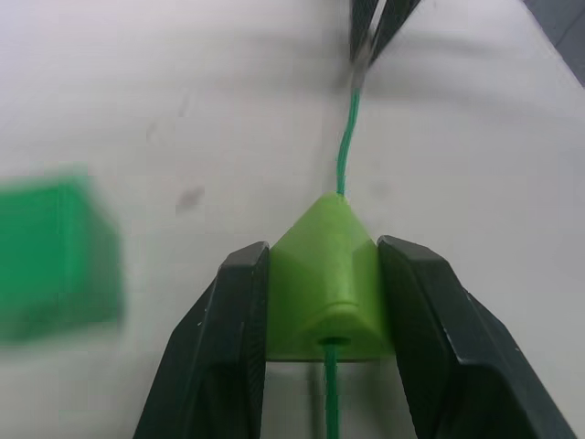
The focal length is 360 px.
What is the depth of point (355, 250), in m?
0.08
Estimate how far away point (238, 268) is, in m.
0.08
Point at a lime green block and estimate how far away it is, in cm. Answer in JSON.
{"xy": [325, 281], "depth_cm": 7.3}
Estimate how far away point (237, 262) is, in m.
0.08
